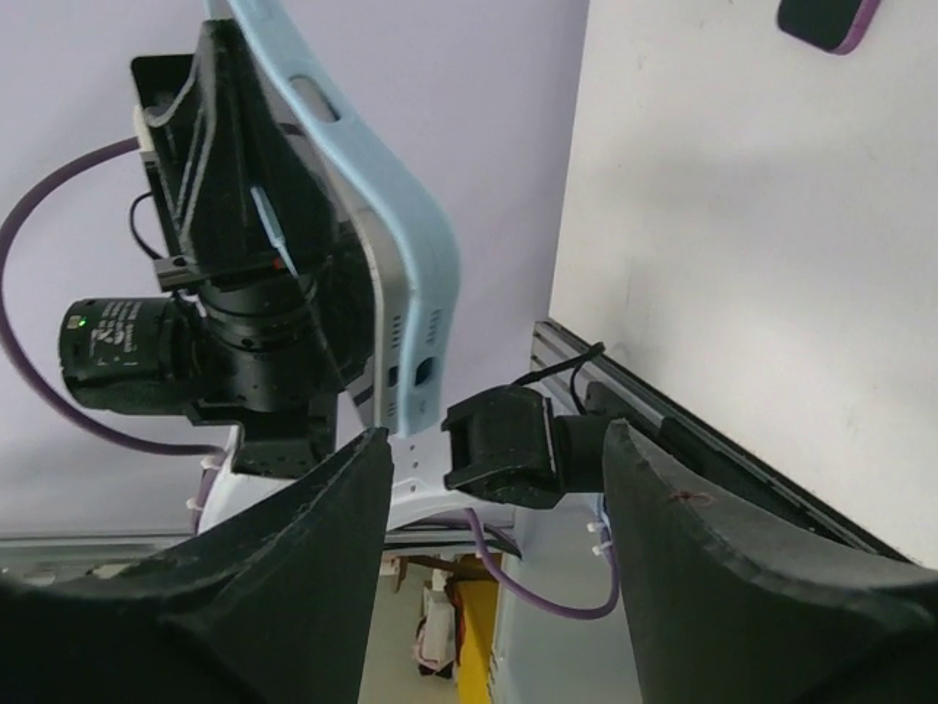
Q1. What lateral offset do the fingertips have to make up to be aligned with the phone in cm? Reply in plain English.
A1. 16.5 centimetres to the right to line up with the phone.

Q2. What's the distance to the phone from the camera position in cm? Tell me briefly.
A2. Somewhere near 32.1 centimetres.

